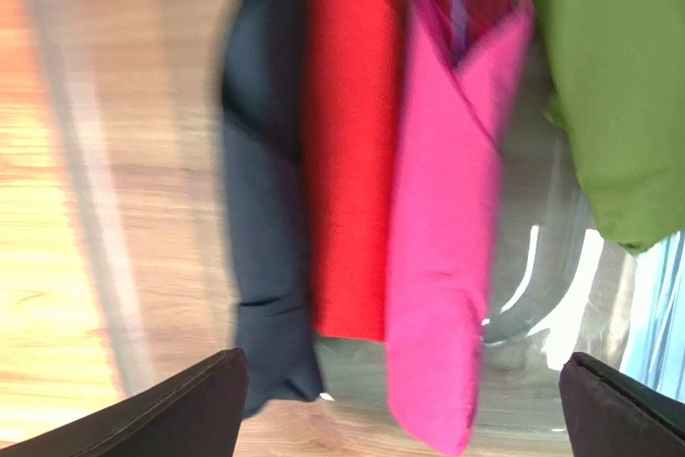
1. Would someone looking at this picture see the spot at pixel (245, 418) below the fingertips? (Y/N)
Y
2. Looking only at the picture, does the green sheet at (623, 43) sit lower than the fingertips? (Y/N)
N
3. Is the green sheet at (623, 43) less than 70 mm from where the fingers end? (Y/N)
N
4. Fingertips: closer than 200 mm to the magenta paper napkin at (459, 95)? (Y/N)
Y
